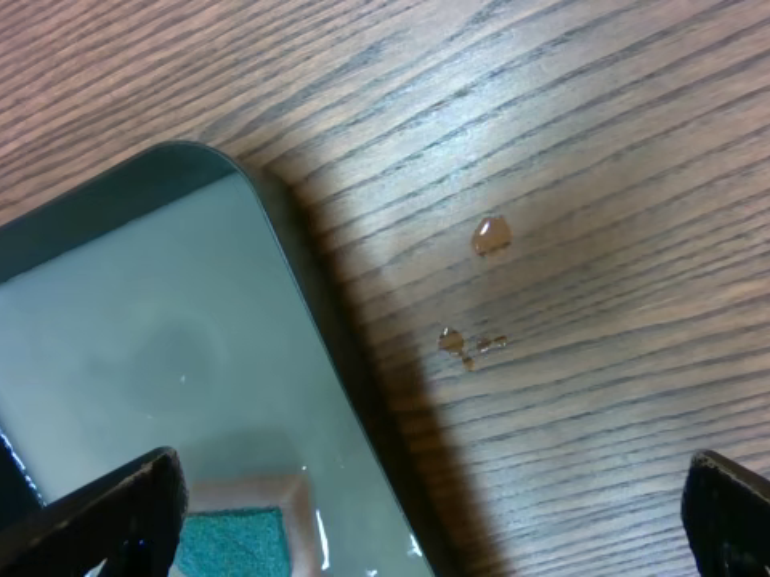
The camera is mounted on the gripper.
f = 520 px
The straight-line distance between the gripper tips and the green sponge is 0.137 metres.
